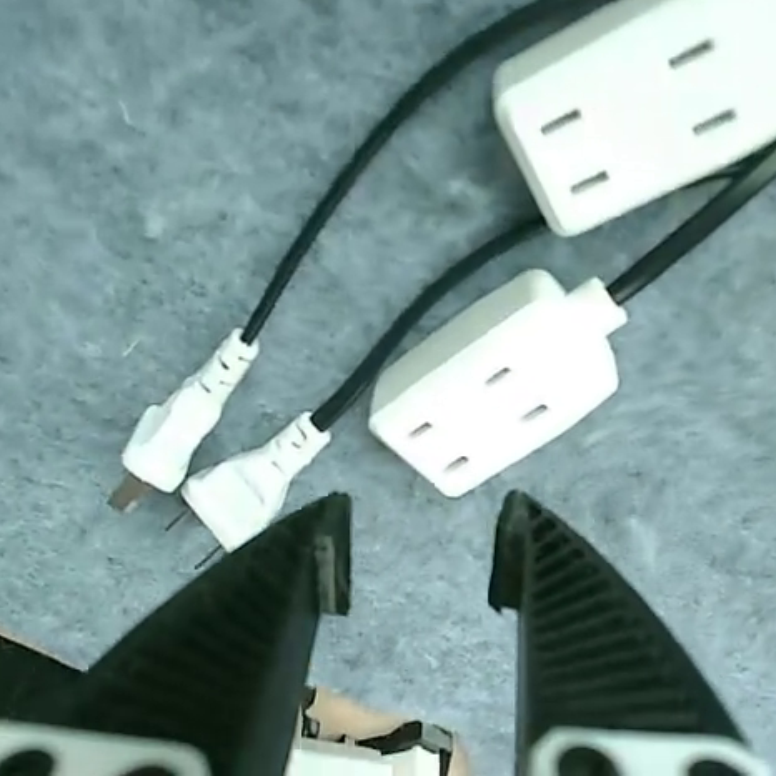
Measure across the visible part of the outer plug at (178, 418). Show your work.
Physical span: about 4.9 cm
Edge pixels: (125, 510), (228, 335)
Apparent span = sqrt((228 - 125)^2 + (510 - 335)^2) = 203 px
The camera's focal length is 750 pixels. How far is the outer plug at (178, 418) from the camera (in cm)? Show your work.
Distance = focal length * physical span / apparent span = 750 * 4.9 / 203 = 18.1 cm
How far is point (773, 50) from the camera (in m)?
0.116
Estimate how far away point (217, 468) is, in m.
0.183
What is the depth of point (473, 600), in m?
0.215
